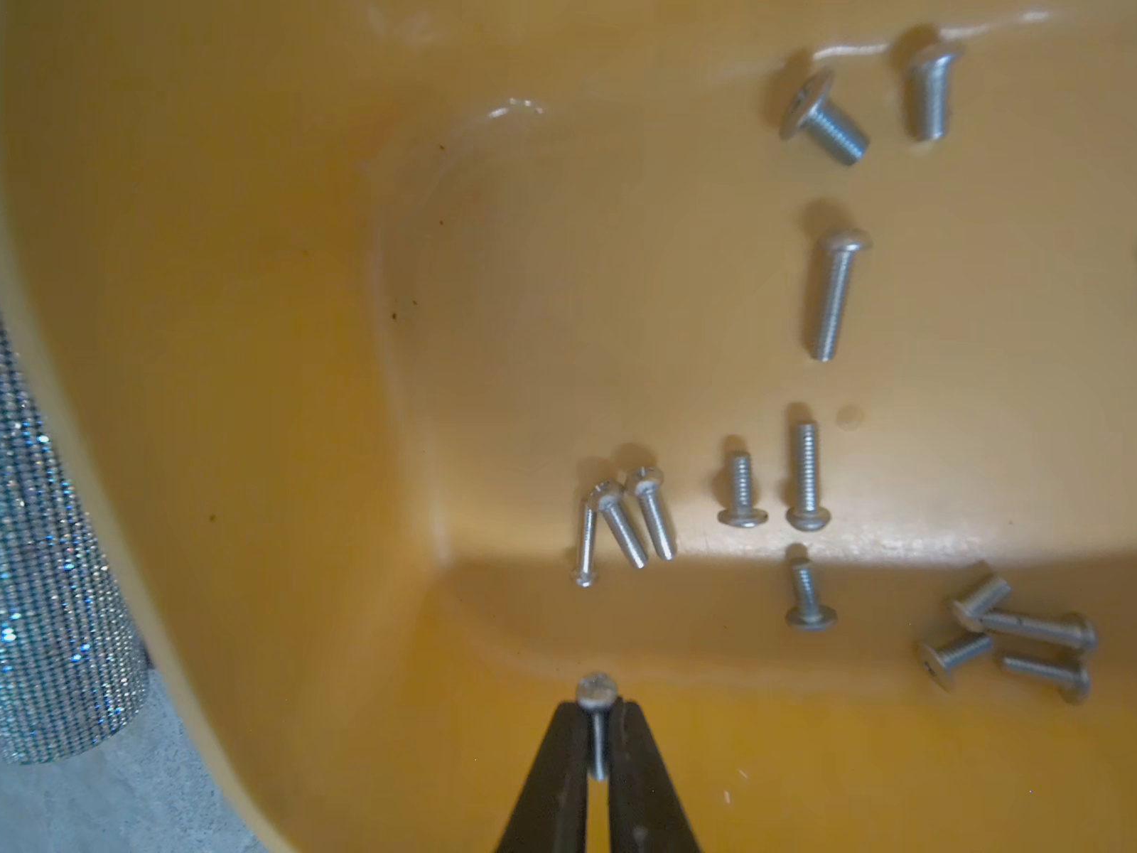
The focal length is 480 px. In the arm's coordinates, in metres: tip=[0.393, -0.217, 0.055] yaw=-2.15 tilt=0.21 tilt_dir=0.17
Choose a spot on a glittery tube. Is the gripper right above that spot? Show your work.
Glittery tube: at (45, 644)
Going straight down, the gripper lands at: (606, 712)
Offset right in the picture ~ -0.165 m
Offset up in the picture ~ -0.016 m (measured parallel to the ground, though from here the point appears above the landing spot)
Picture right, in the arm's axes = (cos(yaw), sin(yaw)) = (cos(-2.15), sin(-2.15)) = (-0.547, -0.837)
Picture up, in the arm's axes = (-sin(yaw), cos(yaw)) = (0.837, -0.547)
Move = offset right * picture right + offset up * picture up = -0.165 * (-0.547, -0.837) + (-0.016) * (0.837, -0.547) = (0.077, 0.147) m
Target = tip + move = (0.393, -0.217) + (0.077, 0.147) = (0.470, -0.070) m
Distance to move = sqrt(0.077**2 + 0.147**2) = 0.166 m
Lined up (within 0.02 m)? 0.166 >= 0.02, so no
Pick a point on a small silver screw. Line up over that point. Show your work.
Small silver screw: at (813, 114)
Going straight down, the gripper lands at: (606, 712)
Offset right in the picture ~ 0.034 m
Offset up in the picture ~ 0.103 m
Picture right, in the arm's axes = (cos(yaw), sin(yaw)) = (cos(-2.15), sin(-2.15)) = (-0.547, -0.837)
Picture up, in the arm's axes = (-sin(yaw), cos(yaw)) = (0.837, -0.547)
Move = offset right * picture right + offset up * picture up = 0.034 * (-0.547, -0.837) + 0.103 * (0.837, -0.547) = (0.068, -0.085) m
Target = tip + move = (0.393, -0.217) + (0.068, -0.085) = (0.461, -0.302) m
Distance to move = sqrt(0.068**2 + (-0.085)**2) = 0.109 m
Lined up before moving (within 0.02 m)? 0.109 >= 0.02, so no
